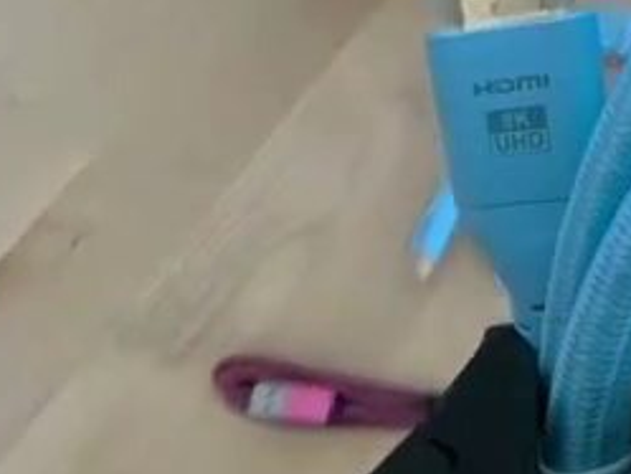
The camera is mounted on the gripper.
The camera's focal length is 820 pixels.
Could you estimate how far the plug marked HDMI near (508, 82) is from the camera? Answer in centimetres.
roughly 8.6 cm

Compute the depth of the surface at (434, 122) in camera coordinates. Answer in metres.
roughly 0.352 m

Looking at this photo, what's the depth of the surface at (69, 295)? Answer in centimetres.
roughly 33.5 cm

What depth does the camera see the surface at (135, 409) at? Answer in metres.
roughly 0.328 m

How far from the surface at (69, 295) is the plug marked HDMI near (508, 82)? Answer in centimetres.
roughly 27.4 cm

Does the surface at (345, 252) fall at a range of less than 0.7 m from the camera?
yes

